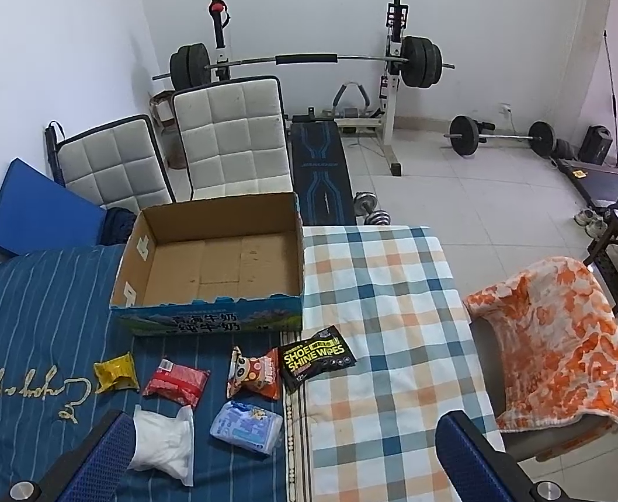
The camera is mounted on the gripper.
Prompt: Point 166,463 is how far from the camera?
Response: 0.435 m

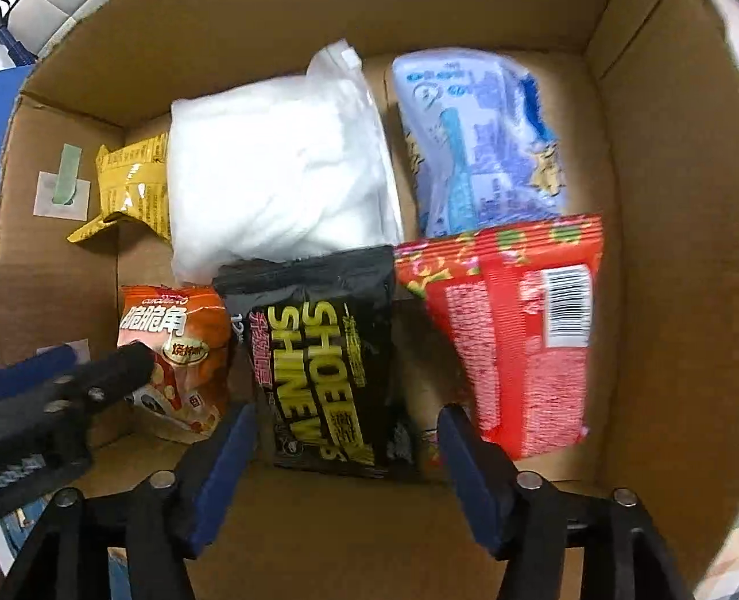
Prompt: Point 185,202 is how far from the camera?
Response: 0.154 m

